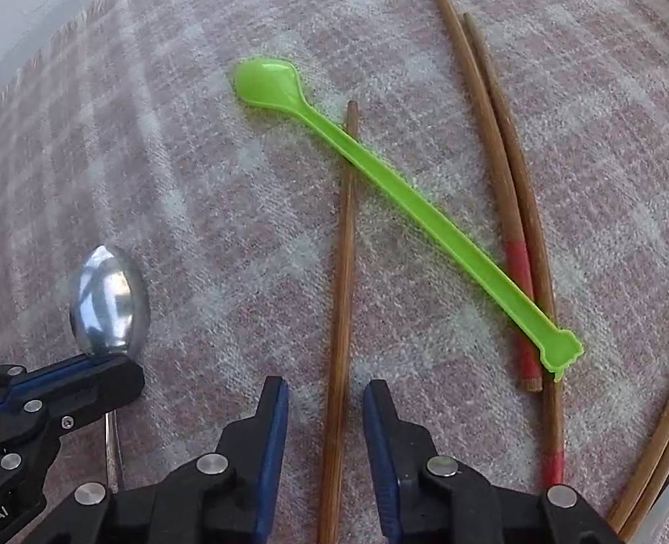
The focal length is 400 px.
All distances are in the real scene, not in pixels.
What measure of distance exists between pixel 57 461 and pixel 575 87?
293mm

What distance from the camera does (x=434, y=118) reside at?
0.14 meters

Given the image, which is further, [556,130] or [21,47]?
[21,47]

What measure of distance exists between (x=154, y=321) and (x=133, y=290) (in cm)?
1.6

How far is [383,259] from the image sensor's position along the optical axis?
0.443 ft

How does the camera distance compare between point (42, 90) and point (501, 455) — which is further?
point (42, 90)

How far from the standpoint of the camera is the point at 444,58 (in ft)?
0.48

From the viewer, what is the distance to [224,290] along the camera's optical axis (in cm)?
14.7

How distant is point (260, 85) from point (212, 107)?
0.099 ft

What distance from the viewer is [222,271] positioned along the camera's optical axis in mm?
148

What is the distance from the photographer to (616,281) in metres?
0.11

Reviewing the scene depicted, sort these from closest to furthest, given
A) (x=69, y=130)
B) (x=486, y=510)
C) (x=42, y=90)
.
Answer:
(x=486, y=510) < (x=69, y=130) < (x=42, y=90)

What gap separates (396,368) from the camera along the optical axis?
127 mm

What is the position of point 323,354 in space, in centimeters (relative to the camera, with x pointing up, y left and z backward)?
(-2.8, 0.4, -13.3)

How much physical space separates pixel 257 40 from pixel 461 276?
0.474ft

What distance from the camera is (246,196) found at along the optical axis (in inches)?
6.01

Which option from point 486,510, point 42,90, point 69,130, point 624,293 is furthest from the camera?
point 42,90

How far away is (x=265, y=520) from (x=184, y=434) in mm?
85

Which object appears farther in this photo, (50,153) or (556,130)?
(50,153)

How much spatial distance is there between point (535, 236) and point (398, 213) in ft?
0.15

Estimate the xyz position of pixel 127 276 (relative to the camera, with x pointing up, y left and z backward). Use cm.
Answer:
(-0.2, 8.5, -15.0)

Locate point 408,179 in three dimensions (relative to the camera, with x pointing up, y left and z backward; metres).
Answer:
(0.032, -0.026, -0.138)

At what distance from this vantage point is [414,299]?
129 mm
